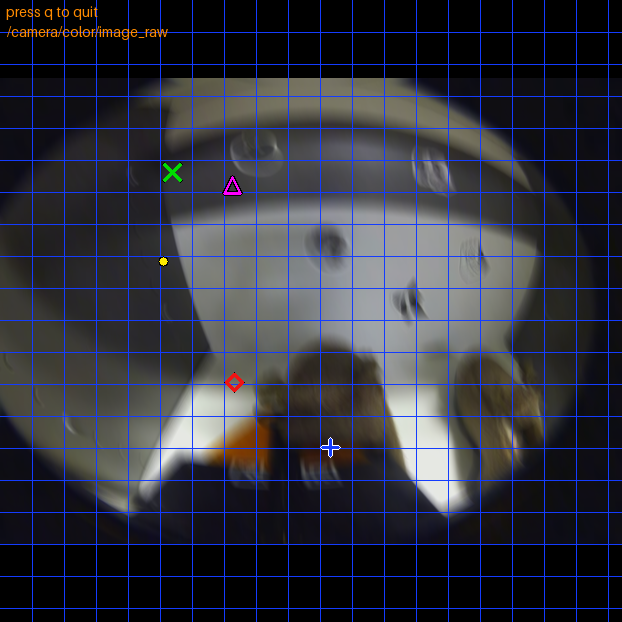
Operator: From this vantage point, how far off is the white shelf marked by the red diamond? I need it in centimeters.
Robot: 23.0 cm
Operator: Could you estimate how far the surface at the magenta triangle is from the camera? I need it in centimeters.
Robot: 14.7 cm
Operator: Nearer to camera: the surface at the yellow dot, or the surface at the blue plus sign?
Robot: the surface at the blue plus sign
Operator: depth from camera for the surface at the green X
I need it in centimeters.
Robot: 12.9 cm
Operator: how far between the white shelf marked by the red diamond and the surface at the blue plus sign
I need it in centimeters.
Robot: 18.1 cm
